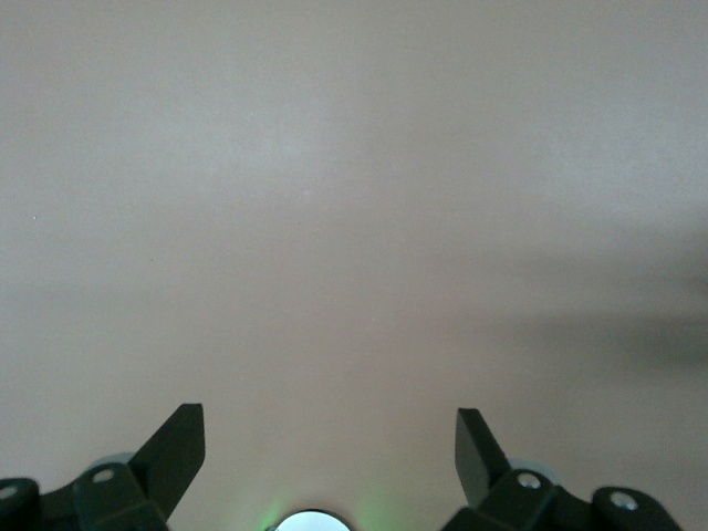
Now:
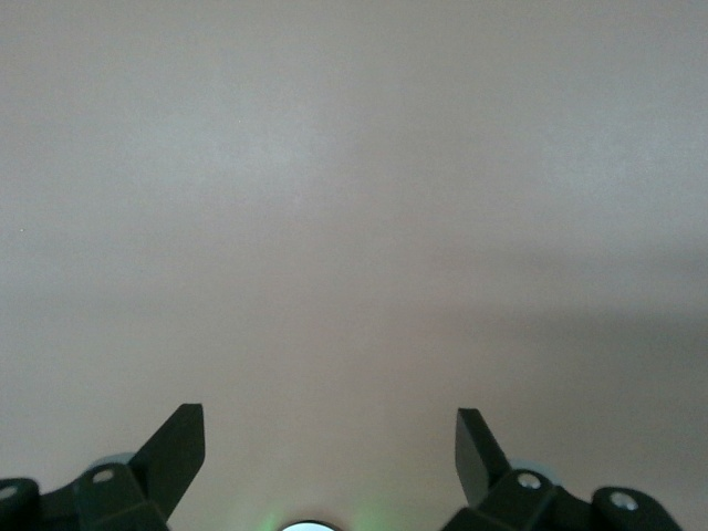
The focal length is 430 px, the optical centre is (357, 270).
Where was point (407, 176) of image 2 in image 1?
[417, 170]
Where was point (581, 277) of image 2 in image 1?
[587, 273]
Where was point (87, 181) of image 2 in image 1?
[100, 171]
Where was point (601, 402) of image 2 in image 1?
[604, 397]
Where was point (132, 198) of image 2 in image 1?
[143, 188]
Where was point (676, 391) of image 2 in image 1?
[679, 387]
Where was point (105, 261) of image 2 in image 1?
[116, 250]
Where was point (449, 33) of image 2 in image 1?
[461, 30]
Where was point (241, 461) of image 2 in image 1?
[247, 451]
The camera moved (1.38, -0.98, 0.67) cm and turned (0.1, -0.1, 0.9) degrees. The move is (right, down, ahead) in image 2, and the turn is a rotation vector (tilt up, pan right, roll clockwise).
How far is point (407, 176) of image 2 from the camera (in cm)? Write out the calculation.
In image 1: (417, 170)
Lens distortion: small
With the camera's turn undone = (417, 170) rotated by (-0.1, 0.1, -0.9) degrees = (416, 170)
Parallax in x = 416 - 407 = 9 px, too small to triangulate
Estimated depth: about 59.9 cm
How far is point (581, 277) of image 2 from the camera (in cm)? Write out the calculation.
In image 1: (587, 273)
Lens distortion: small
With the camera's turn undone = (587, 273) rotated by (-0.1, 0.1, -0.9) degrees = (588, 270)
Parallax in x = 588 - 581 = 7 px, too small to triangulate
Estimated depth: about 60.4 cm
